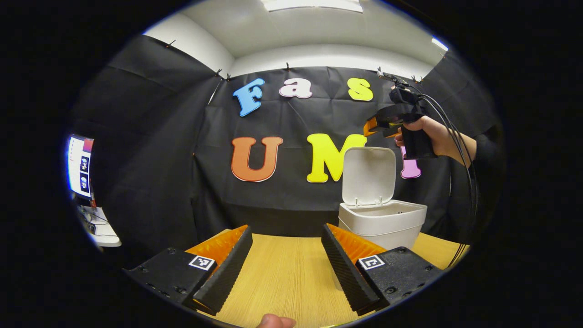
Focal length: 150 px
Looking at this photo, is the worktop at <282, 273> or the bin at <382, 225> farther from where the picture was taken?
the worktop

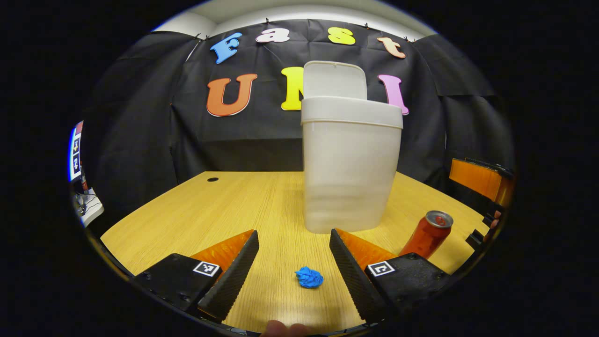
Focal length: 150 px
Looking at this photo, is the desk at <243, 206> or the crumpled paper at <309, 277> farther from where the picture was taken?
the desk

